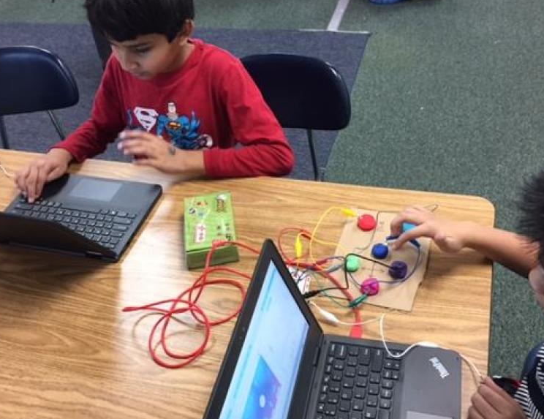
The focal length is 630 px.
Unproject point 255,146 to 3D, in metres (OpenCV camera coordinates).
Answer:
(-0.03, -0.13, 1.32)

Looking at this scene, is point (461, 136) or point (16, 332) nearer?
point (16, 332)

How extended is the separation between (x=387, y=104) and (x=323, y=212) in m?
1.61

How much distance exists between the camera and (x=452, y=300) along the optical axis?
3.21ft

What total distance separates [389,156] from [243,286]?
1.46m

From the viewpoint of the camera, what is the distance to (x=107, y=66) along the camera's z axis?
1490 mm

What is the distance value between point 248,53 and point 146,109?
67.7 inches

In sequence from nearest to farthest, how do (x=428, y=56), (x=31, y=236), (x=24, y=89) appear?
(x=31, y=236) < (x=24, y=89) < (x=428, y=56)

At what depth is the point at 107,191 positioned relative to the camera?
4.19 feet

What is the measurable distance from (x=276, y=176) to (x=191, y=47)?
0.35 m

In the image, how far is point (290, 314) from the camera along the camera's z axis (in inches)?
34.6

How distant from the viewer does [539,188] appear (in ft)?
2.43

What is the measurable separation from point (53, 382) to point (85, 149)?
633mm

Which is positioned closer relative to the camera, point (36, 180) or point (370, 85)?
point (36, 180)

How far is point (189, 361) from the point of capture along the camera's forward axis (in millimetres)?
953

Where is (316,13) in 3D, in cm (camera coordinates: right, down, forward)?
(24, -105, 336)

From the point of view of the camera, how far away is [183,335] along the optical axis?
0.99m

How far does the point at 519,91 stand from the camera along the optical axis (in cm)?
264

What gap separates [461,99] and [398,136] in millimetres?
377

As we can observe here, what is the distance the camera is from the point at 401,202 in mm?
1165

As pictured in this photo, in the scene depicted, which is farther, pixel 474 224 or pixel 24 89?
pixel 24 89

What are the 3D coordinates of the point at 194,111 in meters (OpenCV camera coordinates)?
(-0.18, -0.22, 1.43)

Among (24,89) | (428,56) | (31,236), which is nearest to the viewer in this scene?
(31,236)
